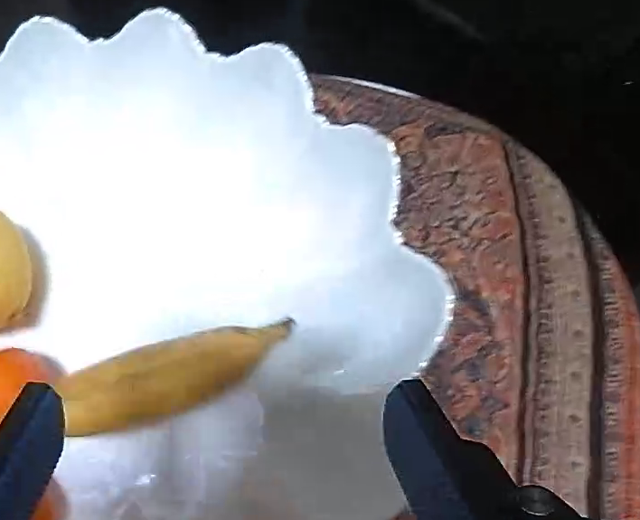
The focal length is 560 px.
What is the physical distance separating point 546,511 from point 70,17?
589 mm

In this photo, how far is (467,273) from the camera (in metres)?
0.266

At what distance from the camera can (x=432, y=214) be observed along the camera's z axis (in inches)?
10.97

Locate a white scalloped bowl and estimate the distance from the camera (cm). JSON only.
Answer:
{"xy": [125, 125], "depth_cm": 24.5}

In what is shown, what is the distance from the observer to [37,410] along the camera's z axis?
8.8cm

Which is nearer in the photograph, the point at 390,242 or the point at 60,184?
the point at 390,242

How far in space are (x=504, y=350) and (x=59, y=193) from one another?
226 mm

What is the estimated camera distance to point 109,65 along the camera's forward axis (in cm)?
23.7

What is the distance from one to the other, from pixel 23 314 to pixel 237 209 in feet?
0.361

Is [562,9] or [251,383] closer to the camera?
[251,383]

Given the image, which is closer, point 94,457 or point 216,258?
point 94,457

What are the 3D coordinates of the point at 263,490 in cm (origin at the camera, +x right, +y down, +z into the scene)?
(-1.9, 8.8, 20.0)

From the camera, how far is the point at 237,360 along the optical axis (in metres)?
0.214

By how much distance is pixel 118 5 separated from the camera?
0.457m

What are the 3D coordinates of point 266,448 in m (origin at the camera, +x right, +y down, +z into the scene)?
(-0.020, 0.074, 0.211)

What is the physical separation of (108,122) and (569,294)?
245mm

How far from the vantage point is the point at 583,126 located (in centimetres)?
33.6

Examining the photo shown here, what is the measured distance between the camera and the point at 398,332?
19.4cm

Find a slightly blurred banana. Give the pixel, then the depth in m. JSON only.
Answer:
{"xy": [170, 369], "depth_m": 0.197}
